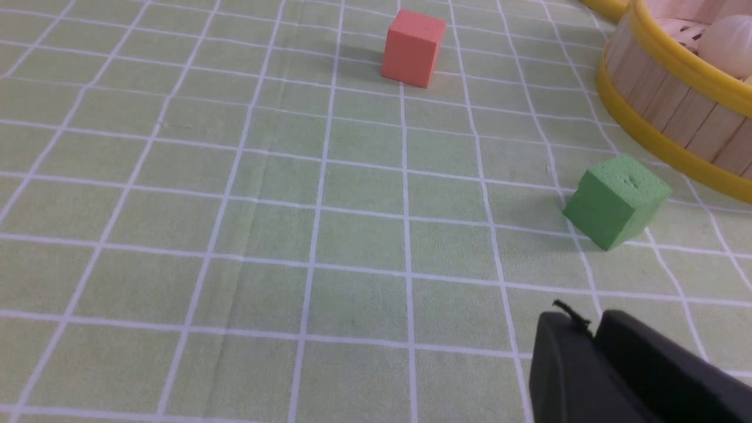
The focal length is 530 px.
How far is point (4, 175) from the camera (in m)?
0.277
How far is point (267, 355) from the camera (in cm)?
23.1
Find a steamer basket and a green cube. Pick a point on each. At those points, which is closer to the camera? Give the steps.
Steamer basket: at (677, 103), depth: about 36.3 cm
Green cube: at (617, 200), depth: about 29.4 cm
Compare the depths: 29.4 < 36.3
Answer: green cube
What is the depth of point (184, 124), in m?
0.327
